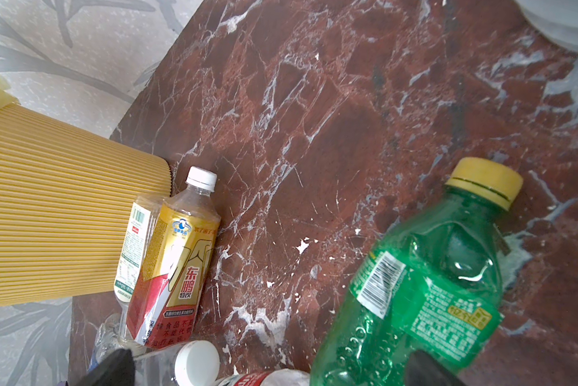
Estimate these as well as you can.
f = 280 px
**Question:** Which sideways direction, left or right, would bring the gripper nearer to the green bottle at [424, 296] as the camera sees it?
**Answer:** right

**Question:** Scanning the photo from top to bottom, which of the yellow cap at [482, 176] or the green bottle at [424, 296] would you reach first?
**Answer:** the yellow cap

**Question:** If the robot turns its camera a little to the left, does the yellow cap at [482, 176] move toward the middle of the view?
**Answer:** no

